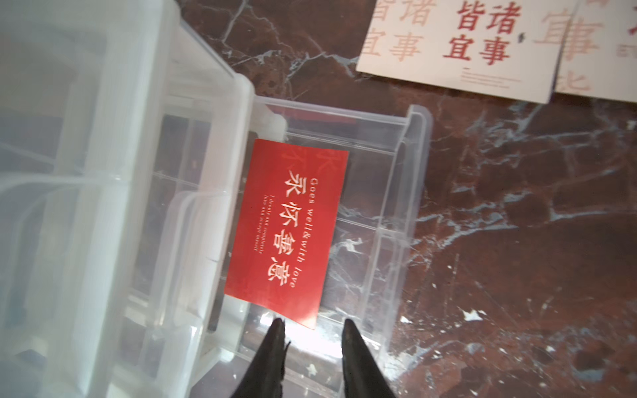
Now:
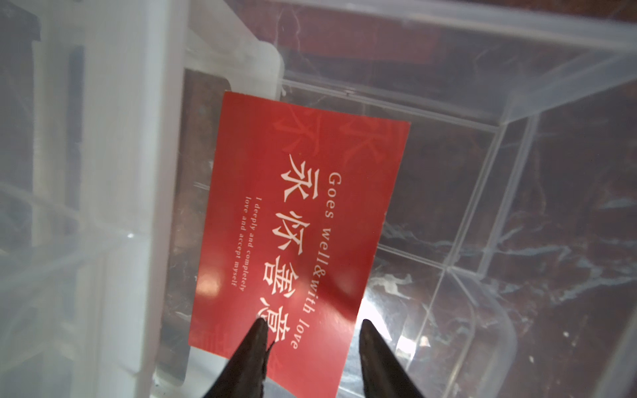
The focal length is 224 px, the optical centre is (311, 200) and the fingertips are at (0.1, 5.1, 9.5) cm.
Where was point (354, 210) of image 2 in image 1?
[324, 198]
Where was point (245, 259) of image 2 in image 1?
[263, 233]
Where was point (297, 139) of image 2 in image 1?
[294, 162]
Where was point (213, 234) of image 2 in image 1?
[244, 220]
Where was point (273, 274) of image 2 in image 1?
[280, 241]
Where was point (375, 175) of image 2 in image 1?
[332, 177]
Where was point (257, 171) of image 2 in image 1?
[272, 181]
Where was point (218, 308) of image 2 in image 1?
[244, 266]
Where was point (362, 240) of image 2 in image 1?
[328, 214]
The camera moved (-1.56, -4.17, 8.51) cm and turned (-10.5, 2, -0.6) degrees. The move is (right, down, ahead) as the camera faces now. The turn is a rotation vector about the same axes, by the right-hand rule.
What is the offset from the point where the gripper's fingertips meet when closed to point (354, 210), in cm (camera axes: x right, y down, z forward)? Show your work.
Same point in image 1: (324, 198)
Lens distortion: small
Corrected for the turn = (324, 198) rotated by (10.5, -2, 0.6) degrees = (317, 157)
Shift in y = 157 - 210 = -53 px
Pixels from centre = 157 - 200 = -43 px
Depth = (focal length * move down - pixels from centre * move ahead) / shift = (224 * (-4.17) - (-43) * 8.51) / (-53) = (-934.08 - (-365.93)) / (-53) = -568.15 / (-53) = 10.7 cm
Right of the camera = (x - centre x) * depth / focal length = (354 - 311) * 10.7 / 224 = 2.1 cm
Down from the camera = (y - centre y) * depth / focal length = (210 - 200) * 10.7 / 224 = 0.5 cm
From the fingertips = (right, down, depth) - fingertips = (2.1, 0.5, 10.7) - (0.1, 5.1, 9.5) = (2.0, -4.6, 1.2) cm
Is that point where the fingertips would close? no
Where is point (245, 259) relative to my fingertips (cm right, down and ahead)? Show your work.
Same point in image 1: (263, 233)
Lens distortion: small
Corrected for the turn = (263, 233) rotated by (10.5, -2, 0.6) degrees = (255, 191)
Shift in y = 191 - 259 = -68 px
Pixels from centre = 191 - 200 = -9 px
Depth = (focal length * move down - pixels from centre * move ahead) / shift = (224 * (-4.17) - (-9) * 8.51) / (-68) = (-934.08 - (-76.59)) / (-68) = -857.49 / (-68) = 12.6 cm
Right of the camera ≈ -3.7 cm
Down from the camera ≈ 3.1 cm
From the fingertips = (right, down, depth) - fingertips = (-3.7, 3.1, 12.6) - (0.1, 5.1, 9.5) = (-3.8, -2.0, 3.1) cm
Is that point where the fingertips would close? no
